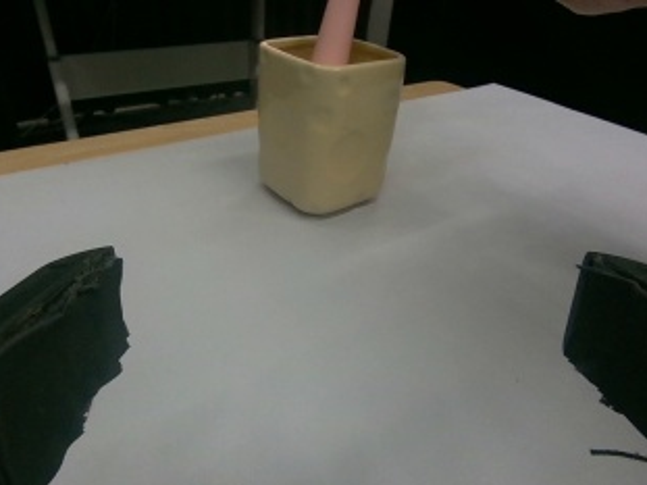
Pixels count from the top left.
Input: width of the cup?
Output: 9.8 cm
